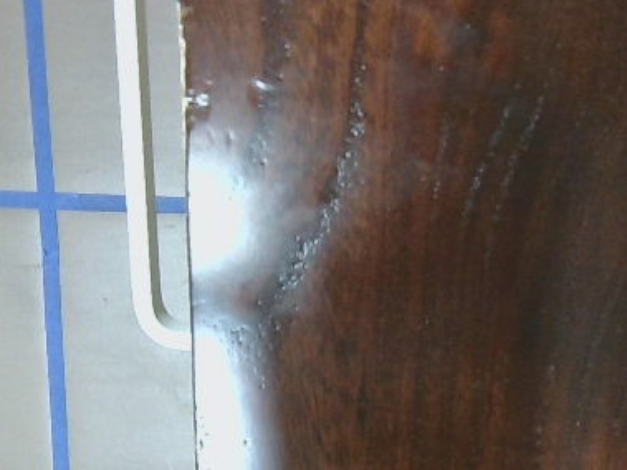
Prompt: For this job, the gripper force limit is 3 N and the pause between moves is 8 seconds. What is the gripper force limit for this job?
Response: 3 N

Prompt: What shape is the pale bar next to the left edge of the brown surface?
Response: Long and straight with a rounded bend

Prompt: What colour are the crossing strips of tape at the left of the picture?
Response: Blue

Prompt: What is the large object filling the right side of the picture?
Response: It is a glossy panel that looks like dark wood.

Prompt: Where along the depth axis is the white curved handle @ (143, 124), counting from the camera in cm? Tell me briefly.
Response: I'd say 29.0 cm.

